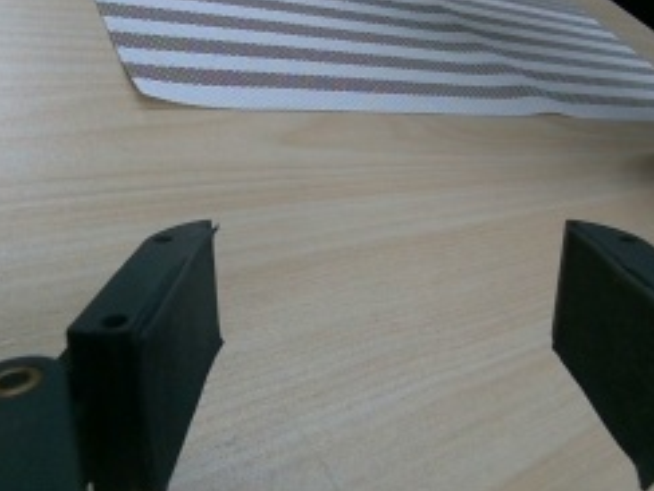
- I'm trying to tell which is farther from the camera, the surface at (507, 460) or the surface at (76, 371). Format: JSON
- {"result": "surface at (507, 460)"}
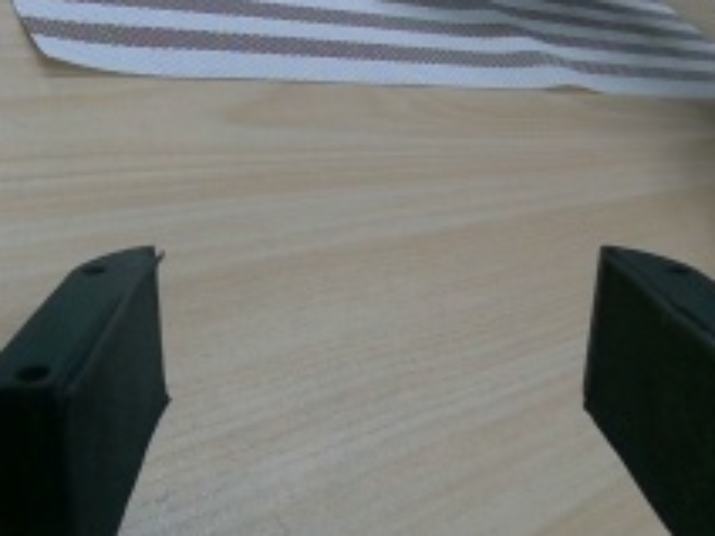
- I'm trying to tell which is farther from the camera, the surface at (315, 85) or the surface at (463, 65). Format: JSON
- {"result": "surface at (463, 65)"}
